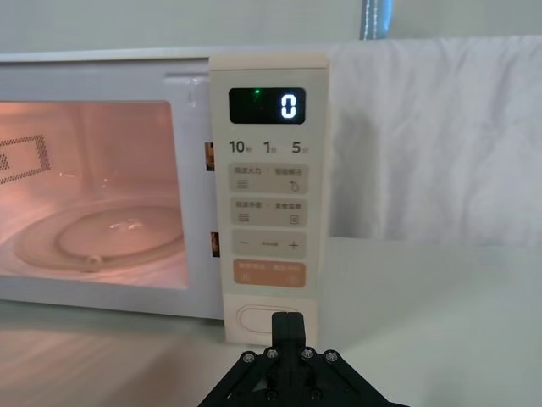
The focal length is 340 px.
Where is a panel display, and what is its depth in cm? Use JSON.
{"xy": [288, 105], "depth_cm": 22.8}
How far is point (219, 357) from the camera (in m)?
0.305
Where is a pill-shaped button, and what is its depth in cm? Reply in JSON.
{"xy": [264, 319], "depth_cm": 29.1}
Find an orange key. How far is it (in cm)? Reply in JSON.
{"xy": [271, 273], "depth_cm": 27.4}
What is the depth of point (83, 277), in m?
0.343
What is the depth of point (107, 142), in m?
0.576
